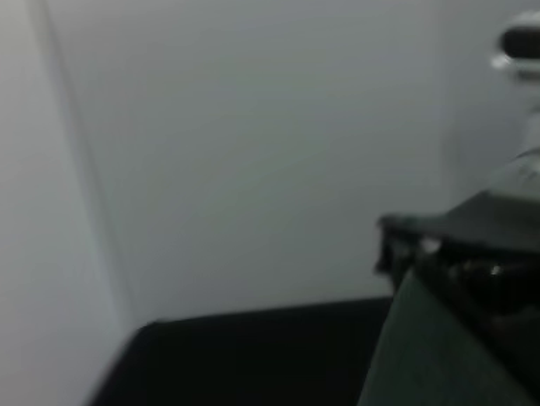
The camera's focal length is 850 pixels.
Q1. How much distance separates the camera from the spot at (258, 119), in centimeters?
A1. 85.1 cm, roughly.

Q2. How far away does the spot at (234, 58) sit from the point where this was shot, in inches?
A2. I'd say 32.8 in.

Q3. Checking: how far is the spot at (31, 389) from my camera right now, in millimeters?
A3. Roughly 790 mm from the viewpoint.

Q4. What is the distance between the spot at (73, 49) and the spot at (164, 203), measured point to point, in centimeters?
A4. ~18.4 cm

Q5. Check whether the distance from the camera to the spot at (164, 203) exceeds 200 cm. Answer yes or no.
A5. no

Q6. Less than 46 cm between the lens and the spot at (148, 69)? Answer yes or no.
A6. no

